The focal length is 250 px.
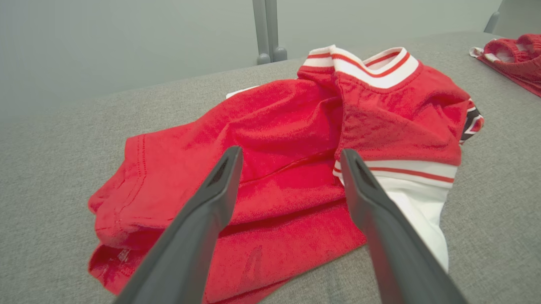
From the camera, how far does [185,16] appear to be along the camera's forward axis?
0.55 m

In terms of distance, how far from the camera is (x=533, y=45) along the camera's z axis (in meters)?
0.29

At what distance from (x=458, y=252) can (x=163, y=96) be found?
34.8cm

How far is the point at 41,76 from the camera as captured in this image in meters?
0.54

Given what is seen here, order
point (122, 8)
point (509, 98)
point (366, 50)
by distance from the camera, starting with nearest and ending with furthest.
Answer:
point (509, 98) < point (366, 50) < point (122, 8)

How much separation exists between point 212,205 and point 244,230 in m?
0.10

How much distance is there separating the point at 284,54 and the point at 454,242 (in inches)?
25.30

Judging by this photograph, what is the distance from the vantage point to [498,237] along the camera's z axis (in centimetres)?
16.9

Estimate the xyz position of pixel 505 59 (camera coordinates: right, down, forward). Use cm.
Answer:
(33.6, -13.2, 31.4)

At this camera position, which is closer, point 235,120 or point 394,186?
point 394,186

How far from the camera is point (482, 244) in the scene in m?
0.17

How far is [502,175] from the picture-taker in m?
0.20

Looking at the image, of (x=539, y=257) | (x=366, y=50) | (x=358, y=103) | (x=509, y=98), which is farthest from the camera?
(x=366, y=50)

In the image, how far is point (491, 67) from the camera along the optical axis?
0.33m

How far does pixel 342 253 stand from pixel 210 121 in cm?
15.1

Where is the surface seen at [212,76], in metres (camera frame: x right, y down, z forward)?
(-0.084, -0.112, 0.359)

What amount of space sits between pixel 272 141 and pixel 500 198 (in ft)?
0.64

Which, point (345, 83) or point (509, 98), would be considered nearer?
point (345, 83)

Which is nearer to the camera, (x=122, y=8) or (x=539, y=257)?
(x=539, y=257)

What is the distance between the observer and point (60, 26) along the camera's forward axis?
49.1cm

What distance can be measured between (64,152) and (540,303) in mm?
418

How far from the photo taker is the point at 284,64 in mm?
374

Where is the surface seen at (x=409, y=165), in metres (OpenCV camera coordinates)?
(0.093, 0.009, 0.158)
